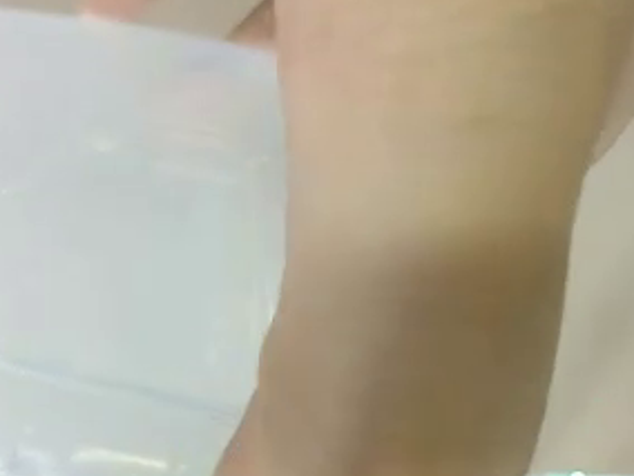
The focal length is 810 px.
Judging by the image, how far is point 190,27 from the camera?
33.5 cm

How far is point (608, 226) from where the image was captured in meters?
0.385

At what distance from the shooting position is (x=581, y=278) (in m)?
0.409

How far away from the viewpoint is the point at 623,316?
425 mm
